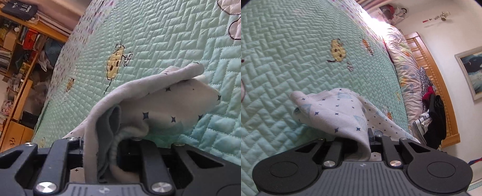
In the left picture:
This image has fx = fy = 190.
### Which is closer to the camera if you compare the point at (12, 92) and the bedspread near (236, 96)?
The bedspread near (236, 96) is nearer the lens.

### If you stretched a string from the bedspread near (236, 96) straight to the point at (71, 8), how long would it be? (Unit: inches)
89.5 in or so.

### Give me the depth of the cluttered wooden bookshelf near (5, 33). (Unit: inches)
The camera is 83.0 in from the cluttered wooden bookshelf near (5, 33).

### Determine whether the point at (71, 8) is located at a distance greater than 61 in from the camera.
yes

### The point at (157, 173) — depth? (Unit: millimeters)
I'd say 67 mm.

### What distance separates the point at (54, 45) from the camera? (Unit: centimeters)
224.4 cm.

